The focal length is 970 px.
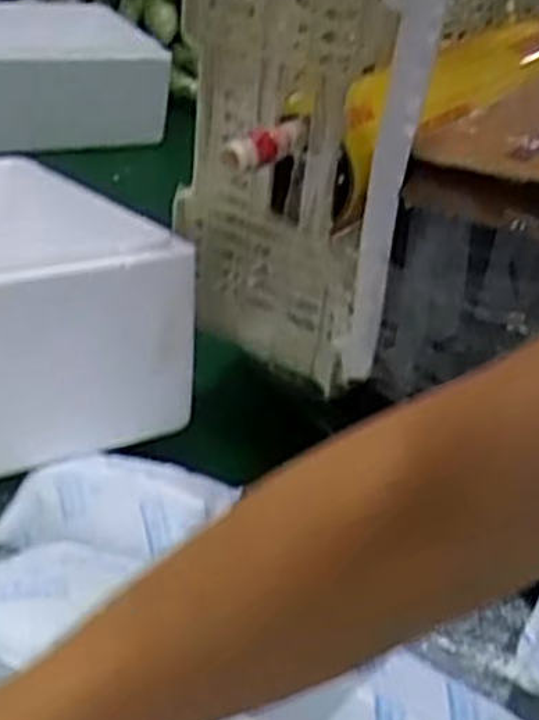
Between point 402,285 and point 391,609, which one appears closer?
point 391,609

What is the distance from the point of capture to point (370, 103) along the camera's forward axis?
0.69 metres

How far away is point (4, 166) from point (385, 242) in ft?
1.42

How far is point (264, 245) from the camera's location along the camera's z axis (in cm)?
75.5

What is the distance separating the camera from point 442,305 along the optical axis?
0.64 meters

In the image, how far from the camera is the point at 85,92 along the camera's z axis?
1448mm

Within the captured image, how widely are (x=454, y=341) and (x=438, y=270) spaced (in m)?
0.05

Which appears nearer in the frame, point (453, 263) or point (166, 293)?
point (453, 263)

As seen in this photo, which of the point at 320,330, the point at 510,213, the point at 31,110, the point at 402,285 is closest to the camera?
the point at 510,213

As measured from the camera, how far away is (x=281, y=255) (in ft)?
2.45

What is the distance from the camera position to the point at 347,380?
717 millimetres

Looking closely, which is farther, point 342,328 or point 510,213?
point 342,328

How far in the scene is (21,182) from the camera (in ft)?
2.83

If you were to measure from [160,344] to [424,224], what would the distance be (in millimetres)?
209

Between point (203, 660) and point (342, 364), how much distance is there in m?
0.41

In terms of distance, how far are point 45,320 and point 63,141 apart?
910 mm

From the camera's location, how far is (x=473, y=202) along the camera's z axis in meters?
0.60

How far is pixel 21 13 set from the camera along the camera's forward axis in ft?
4.79

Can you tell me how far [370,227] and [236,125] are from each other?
161 mm

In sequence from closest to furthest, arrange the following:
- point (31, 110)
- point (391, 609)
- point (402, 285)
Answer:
1. point (391, 609)
2. point (402, 285)
3. point (31, 110)

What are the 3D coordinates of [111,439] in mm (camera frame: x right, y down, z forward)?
(-117, 59, 719)

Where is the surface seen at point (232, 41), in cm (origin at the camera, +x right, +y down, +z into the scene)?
(-2.6, -22.2, 68.1)

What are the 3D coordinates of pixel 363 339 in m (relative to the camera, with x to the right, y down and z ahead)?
(0.067, -0.014, 0.691)
